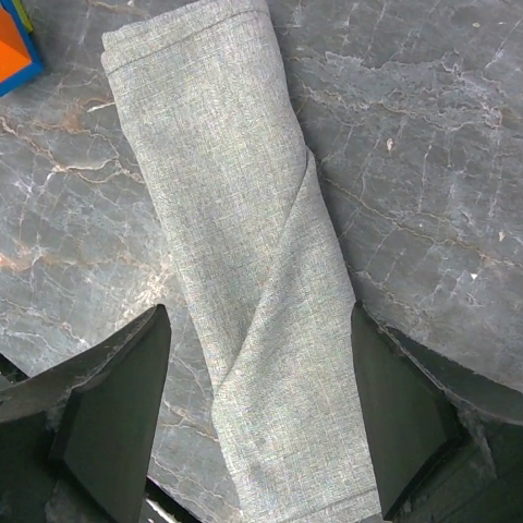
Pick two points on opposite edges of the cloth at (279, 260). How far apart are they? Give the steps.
True size ≈ 7.9 cm
Opposite edges: (184, 290), (336, 243)
Size in the image = sqrt((336 - 184)^2 + (290 - 243)^2) = 159 px
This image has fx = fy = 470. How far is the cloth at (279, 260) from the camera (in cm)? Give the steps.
Distance = focal length * true size / size in the image = 470 * 7.9 / 159 = 23.4 cm
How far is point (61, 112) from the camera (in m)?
0.28
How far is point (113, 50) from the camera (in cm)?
23.1
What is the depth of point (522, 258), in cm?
23.5
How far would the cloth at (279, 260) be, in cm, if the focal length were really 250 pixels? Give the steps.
Distance = focal length * true size / size in the image = 250 * 7.9 / 159 = 12.4 cm
